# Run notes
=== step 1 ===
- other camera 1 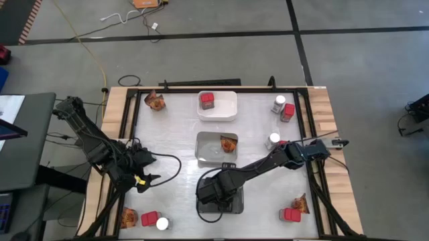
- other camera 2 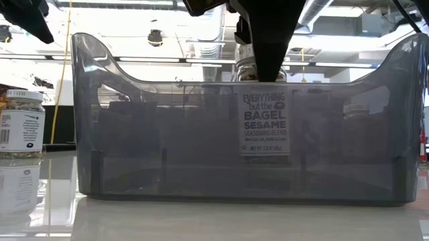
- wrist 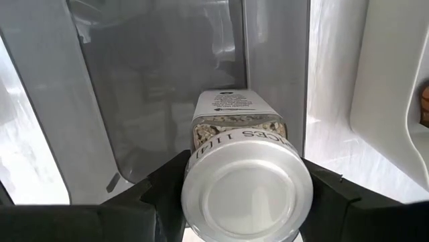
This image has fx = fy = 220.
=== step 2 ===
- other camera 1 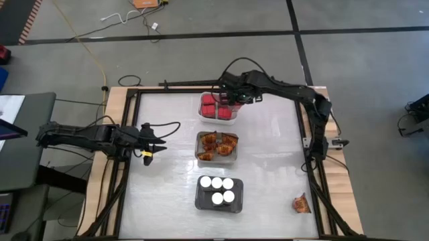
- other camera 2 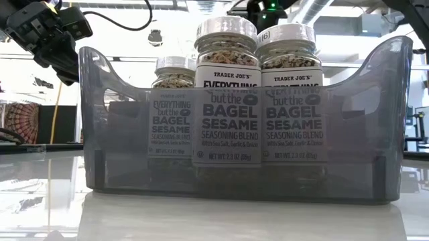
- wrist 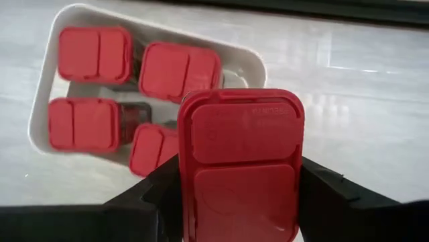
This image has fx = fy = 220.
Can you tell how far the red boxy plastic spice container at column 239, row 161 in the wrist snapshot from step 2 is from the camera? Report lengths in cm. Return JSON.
{"estimate_cm": 8}
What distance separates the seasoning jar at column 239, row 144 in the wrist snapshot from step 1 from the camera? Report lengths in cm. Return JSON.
{"estimate_cm": 7}
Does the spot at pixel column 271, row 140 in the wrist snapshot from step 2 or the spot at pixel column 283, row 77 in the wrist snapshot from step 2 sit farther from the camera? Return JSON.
{"estimate": "spot at pixel column 283, row 77 in the wrist snapshot from step 2"}
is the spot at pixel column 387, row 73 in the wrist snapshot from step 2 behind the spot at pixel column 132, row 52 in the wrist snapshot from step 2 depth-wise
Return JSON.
{"estimate": true}
